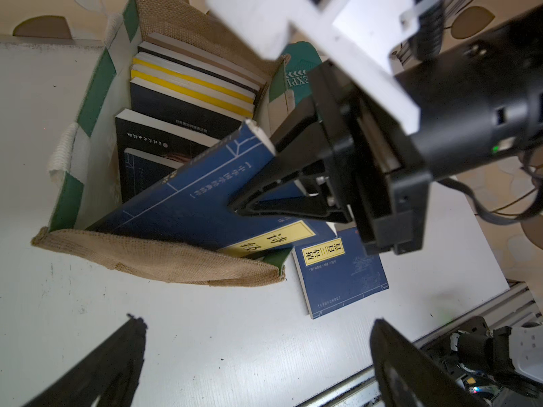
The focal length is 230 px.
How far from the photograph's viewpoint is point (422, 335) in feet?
1.603

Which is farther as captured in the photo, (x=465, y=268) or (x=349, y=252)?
(x=465, y=268)

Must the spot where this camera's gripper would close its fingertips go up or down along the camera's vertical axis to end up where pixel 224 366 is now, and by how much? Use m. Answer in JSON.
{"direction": "down", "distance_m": 0.191}

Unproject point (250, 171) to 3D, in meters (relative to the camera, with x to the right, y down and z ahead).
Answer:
(-0.015, -0.021, 0.156)

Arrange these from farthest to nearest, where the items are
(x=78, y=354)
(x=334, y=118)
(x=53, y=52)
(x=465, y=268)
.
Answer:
(x=465, y=268) > (x=53, y=52) > (x=78, y=354) > (x=334, y=118)

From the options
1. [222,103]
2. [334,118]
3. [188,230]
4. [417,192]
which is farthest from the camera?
[222,103]

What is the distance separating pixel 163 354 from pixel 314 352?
25.1 centimetres

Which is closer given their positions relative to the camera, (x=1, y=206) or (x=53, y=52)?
(x=1, y=206)

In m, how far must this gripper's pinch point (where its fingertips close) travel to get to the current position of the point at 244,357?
0.333

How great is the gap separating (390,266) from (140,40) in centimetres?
57.8

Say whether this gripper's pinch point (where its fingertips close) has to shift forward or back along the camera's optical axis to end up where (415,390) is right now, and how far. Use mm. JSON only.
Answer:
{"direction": "back", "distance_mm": 24}

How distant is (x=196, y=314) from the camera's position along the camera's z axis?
0.365m

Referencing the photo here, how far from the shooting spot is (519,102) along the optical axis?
0.105 m

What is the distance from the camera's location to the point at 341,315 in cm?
44.4

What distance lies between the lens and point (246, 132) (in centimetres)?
13.2

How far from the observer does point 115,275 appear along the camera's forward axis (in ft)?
1.123

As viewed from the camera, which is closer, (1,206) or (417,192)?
(417,192)

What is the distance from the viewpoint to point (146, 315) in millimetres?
341

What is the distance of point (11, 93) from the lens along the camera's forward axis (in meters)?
0.368

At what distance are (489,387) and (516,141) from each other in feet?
1.991

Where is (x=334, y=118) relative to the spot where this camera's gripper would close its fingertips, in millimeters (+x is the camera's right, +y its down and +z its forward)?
(41, -94, 33)

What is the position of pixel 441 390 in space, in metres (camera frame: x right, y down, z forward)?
(0.046, 0.047, 0.064)

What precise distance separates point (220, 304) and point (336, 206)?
0.305 meters

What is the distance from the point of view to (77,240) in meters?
0.153

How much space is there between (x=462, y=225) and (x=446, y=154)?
0.660 metres

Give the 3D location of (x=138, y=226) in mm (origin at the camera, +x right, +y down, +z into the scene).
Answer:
(-122, 20, 201)

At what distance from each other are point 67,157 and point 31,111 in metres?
0.363
